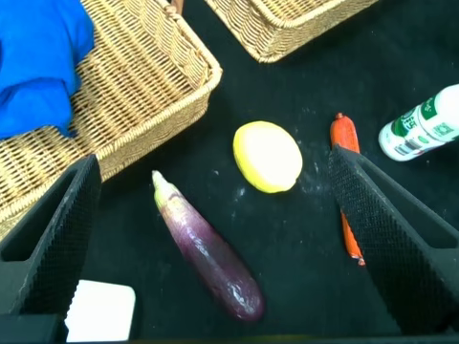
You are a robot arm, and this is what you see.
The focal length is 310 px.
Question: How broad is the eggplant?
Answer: Something like 3.8 centimeters.

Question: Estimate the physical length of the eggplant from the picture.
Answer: Estimated 16.6 centimeters.

